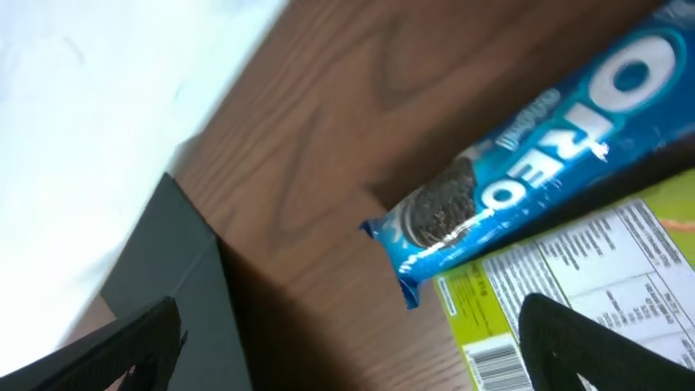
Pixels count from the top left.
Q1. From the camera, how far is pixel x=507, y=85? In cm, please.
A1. 18.3

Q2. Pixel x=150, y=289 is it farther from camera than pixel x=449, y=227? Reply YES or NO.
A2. YES.

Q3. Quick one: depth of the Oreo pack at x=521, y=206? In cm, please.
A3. 15.4

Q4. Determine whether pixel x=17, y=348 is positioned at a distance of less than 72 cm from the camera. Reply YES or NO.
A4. YES.

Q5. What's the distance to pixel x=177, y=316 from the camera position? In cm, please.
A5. 9.6

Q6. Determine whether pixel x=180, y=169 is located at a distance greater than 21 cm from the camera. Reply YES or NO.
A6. YES.

